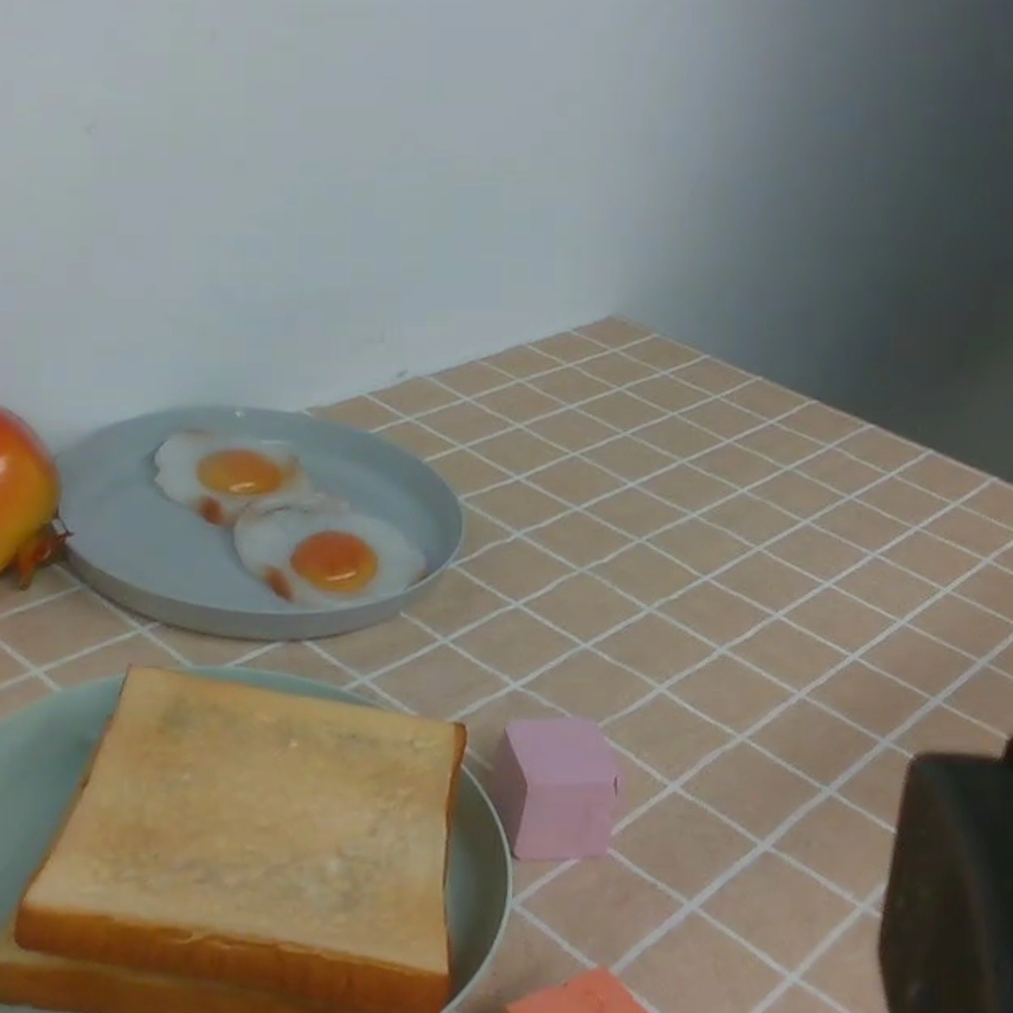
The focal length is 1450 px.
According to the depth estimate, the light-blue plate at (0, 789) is 20 inches from the camera.
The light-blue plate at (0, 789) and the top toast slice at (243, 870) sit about 5 inches from each other.
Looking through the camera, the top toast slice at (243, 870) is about 17 inches away.
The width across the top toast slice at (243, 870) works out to 5 inches.
